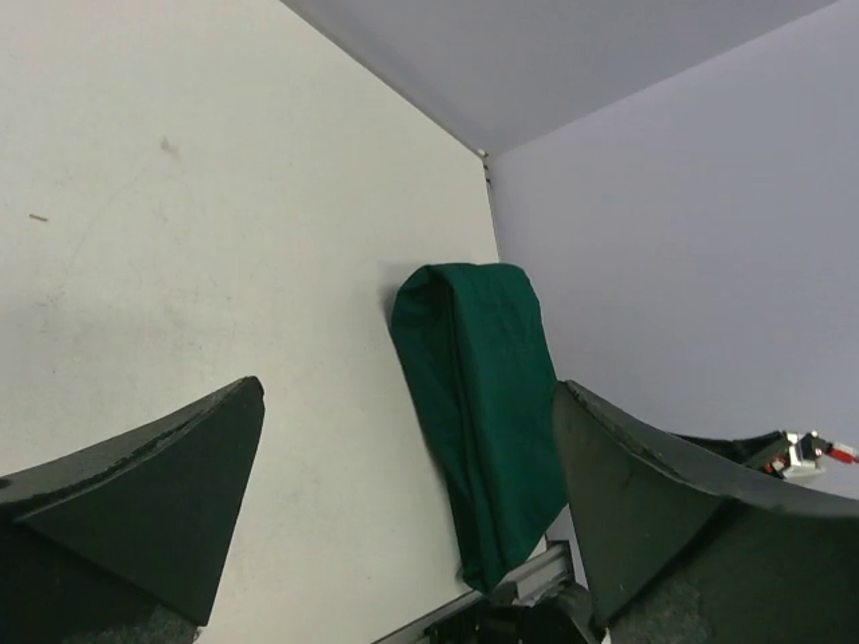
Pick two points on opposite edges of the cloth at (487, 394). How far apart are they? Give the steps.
Actual size ≈ 34.9 cm
Edges: (449, 265), (533, 549)
Size in the image = √((533 − 449)² + (549 − 265)²) = 296 px
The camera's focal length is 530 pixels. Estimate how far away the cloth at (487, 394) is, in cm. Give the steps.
Distance = focal length × actual size ÷ size in the image = 530 × 34.9 ÷ 296 = 62.5 cm
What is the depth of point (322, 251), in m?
0.546
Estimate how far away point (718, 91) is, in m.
0.827
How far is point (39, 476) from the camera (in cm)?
7.8
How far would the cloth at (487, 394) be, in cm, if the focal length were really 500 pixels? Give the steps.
Distance = focal length × actual size ÷ size in the image = 500 × 34.9 ÷ 296 = 59.0 cm
